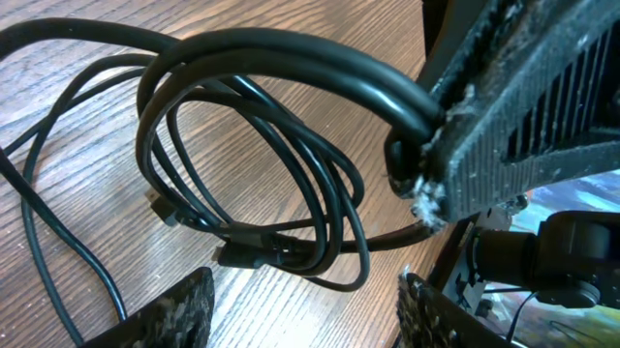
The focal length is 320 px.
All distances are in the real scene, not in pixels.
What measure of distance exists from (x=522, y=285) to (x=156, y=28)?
415 mm

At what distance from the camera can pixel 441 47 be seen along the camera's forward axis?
0.210 ft

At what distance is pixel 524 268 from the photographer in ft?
1.062

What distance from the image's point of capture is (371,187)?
340 millimetres

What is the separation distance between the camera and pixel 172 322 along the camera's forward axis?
0.223 ft

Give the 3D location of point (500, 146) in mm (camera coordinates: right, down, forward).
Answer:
(39, -6, 65)

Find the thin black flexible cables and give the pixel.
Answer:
[281, 41]

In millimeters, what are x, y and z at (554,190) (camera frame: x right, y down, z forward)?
(700, 47, 895)

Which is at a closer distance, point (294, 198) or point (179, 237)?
point (179, 237)

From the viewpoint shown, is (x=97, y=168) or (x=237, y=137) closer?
(x=97, y=168)

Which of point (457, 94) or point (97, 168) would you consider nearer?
point (457, 94)

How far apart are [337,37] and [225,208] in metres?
0.214

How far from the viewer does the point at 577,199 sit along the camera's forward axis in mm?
880

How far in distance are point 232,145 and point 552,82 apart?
0.222 m

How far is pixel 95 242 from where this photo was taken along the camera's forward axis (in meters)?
0.198

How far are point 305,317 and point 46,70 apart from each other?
265 millimetres

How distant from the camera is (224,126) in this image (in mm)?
253

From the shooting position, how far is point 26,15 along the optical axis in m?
0.189
